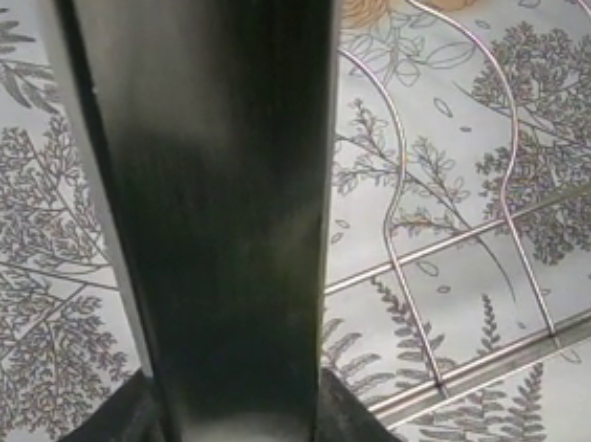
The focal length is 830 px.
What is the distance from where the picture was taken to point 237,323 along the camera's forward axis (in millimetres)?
87

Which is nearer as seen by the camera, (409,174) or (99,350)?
(99,350)

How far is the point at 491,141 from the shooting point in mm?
305

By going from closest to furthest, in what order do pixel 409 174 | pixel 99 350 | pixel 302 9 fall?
pixel 302 9 < pixel 99 350 < pixel 409 174

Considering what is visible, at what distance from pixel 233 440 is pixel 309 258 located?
4.4 cm

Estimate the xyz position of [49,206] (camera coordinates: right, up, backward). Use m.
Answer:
(-0.080, 0.005, -0.265)

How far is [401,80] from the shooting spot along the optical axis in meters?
0.302

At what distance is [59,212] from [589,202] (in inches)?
7.47

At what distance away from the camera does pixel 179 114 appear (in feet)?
0.208

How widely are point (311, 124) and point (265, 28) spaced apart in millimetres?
10

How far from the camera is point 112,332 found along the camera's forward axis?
0.855 ft

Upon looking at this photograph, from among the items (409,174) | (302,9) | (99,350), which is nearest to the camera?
(302,9)

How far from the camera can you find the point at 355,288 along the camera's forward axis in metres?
0.282

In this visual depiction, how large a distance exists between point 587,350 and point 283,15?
0.266 metres

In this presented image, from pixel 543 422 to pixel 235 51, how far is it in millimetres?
257

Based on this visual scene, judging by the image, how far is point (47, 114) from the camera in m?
0.272

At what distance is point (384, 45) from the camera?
304 millimetres

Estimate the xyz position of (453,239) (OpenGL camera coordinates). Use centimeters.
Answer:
(5.5, -0.7, -29.4)

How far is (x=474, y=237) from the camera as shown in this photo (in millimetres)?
296

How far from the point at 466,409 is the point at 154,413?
0.613ft

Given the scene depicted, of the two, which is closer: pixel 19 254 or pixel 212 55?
pixel 212 55

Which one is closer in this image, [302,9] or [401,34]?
[302,9]

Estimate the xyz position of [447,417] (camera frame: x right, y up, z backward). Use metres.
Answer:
(0.052, -0.067, -0.280)
